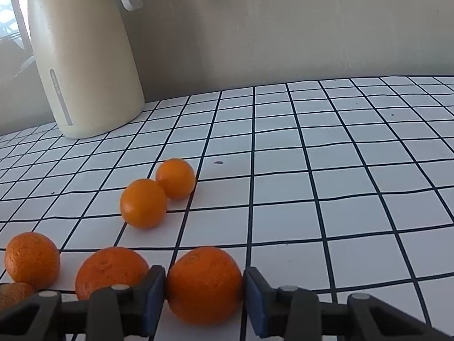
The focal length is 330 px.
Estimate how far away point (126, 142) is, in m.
0.38
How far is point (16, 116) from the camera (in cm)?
58.4
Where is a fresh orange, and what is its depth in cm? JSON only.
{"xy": [174, 176], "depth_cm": 24.6}
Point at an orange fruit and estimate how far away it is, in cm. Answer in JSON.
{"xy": [203, 286], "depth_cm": 12.8}
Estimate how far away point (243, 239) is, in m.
0.21
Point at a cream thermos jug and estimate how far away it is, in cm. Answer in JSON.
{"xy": [78, 33], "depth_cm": 35.2}
